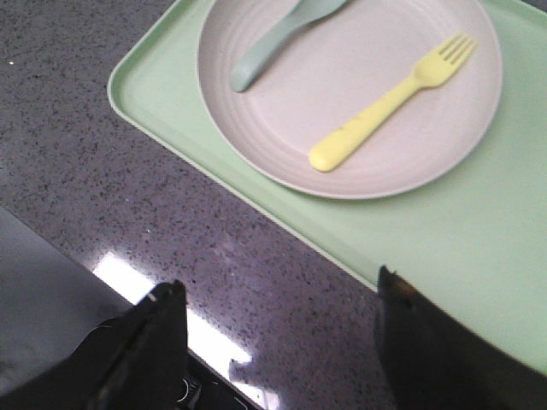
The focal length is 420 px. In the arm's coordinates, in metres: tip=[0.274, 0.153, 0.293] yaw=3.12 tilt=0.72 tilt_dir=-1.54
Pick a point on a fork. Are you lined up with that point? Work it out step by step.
Fork: at (439, 64)
Where the gripper would land if lowered straight down: (294, 336)
Gap right in the picture ≈ 0.121 m
Gap up in the picture ≈ 0.200 m
Picture right, in the arm's axes = (cos(yaw), sin(yaw)) = (cos(3.12), sin(3.12)) = (-1.000, 0.022)
Picture up, in the arm's axes = (-sin(yaw), cos(yaw)) = (-0.022, -1.000)
Move = gap right × picture right + gap up × picture up = 0.121 × (-1.000, 0.022) + 0.200 × (-0.022, -1.000) = (-0.125, -0.197) m
New position = tip + move = (0.274, 0.153) + (-0.125, -0.197) = (0.149, -0.044) m
Distance to move = √((-0.125)² + (-0.197)²) = 0.233 m
Lined up (within 0.02 m)? 0.233 ≥ 0.02, so no
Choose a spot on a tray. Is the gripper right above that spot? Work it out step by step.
Tray: at (464, 237)
Where the gripper would land if lowered straight down: (294, 336)
Gap right in the picture ≈ 0.122 m
Gap up in the picture ≈ 0.065 m
Picture right, in the arm's axes = (cos(yaw), sin(yaw)) = (cos(3.12), sin(3.12)) = (-1.000, 0.022)
Picture up, in the arm's axes = (-sin(yaw), cos(yaw)) = (-0.022, -1.000)
Move = gap right × picture right + gap up × picture up = 0.122 × (-1.000, 0.022) + 0.065 × (-0.022, -1.000) = (-0.123, -0.062) m
New position = tip + move = (0.274, 0.153) + (-0.123, -0.062) = (0.151, 0.091) m
Distance to move = √((-0.123)² + (-0.062)²) = 0.138 m
Lined up (within 0.02 m)? 0.138 ≥ 0.02, so no
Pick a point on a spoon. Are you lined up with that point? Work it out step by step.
Spoon: at (289, 26)
Where the gripper would land if lowered straight down: (294, 336)
Gap right in the picture ≈ 0.005 m
Gap up in the picture ≈ 0.236 m
Picture right, in the arm's axes = (cos(yaw), sin(yaw)) = (cos(3.12), sin(3.12)) = (-1.000, 0.022)
Picture up, in the arm's axes = (-sin(yaw), cos(yaw)) = (-0.022, -1.000)
Move = gap right × picture right + gap up × picture up = 0.005 × (-1.000, 0.022) + 0.236 × (-0.022, -1.000) = (-0.010, -0.236) m
New position = tip + move = (0.274, 0.153) + (-0.010, -0.236) = (0.264, -0.083) m
Distance to move = √((-0.010)² + (-0.236)²) = 0.236 m
Lined up (within 0.02 m)? 0.236 ≥ 0.02, so no
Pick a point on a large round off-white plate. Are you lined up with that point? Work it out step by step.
Large round off-white plate: at (340, 63)
Where the gripper would land if lowered straight down: (294, 336)
Gap right in the picture ≈ 0.045 m
Gap up in the picture ≈ 0.210 m
Picture right, in the arm's axes = (cos(yaw), sin(yaw)) = (cos(3.12), sin(3.12)) = (-1.000, 0.022)
Picture up, in the arm's axes = (-sin(yaw), cos(yaw)) = (-0.022, -1.000)
Move = gap right × picture right + gap up × picture up = 0.045 × (-1.000, 0.022) + 0.210 × (-0.022, -1.000) = (-0.050, -0.209) m
New position = tip + move = (0.274, 0.153) + (-0.050, -0.209) = (0.224, -0.056) m
Distance to move = √((-0.050)² + (-0.209)²) = 0.215 m
Lined up (within 0.02 m)? 0.215 ≥ 0.02, so no
